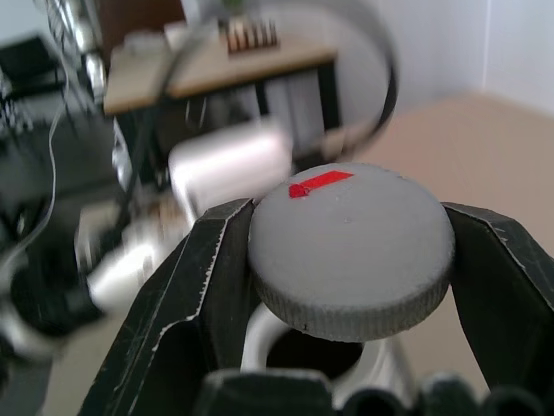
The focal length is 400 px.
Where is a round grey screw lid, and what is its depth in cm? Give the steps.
Position in the image: (350, 249)
Opposite edges: (248, 252), (454, 252)
Apparent size = 454 - 248 = 206 px
True size ≈ 4.5 cm
Depth = focal length × true size / apparent size = 400 × 4.5 / 206 = 8.7 cm
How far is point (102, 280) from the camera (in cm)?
21.9
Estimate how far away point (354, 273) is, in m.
0.08
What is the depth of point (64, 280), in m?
0.22
